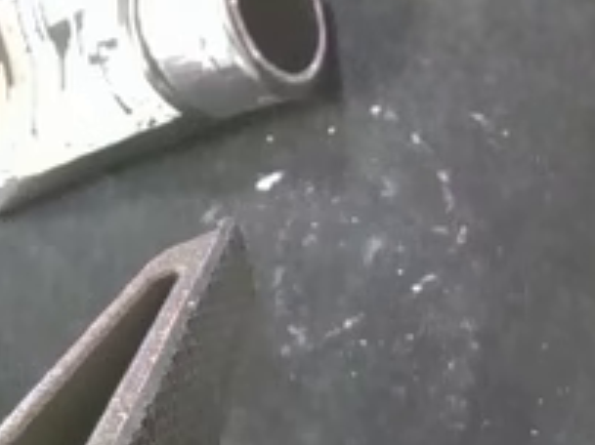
distance from camera to the point at 517,68:
26.5 centimeters
straight-line distance the point at 479,174 to the point at 540,311:
4.3 centimeters
direct distance the point at 517,68–the point at 567,335:
7.6 centimeters
camera range to the point at 479,174:
26.9 centimeters
the point at 540,311 depth (from camera):
25.9 centimeters
point-to-point distance the point at 570,118–the point at 567,80:
1.1 centimeters
